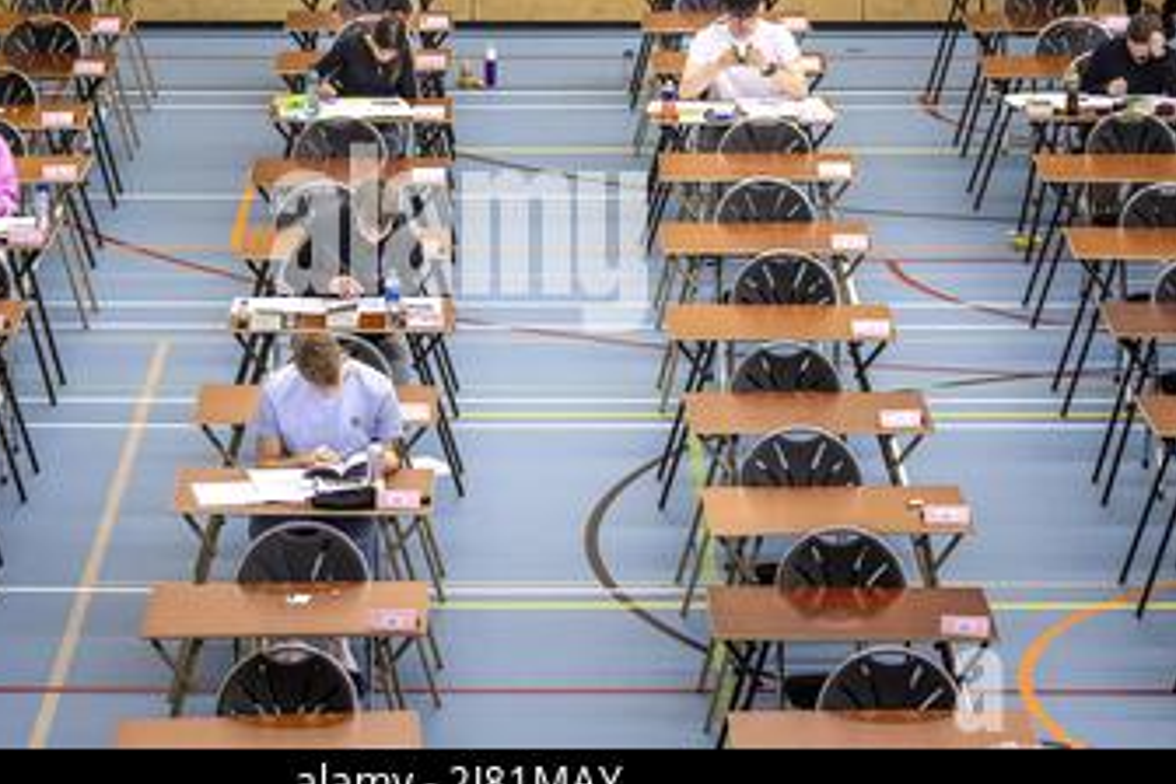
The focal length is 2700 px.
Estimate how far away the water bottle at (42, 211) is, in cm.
1506.2
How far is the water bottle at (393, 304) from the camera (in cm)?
1297.7
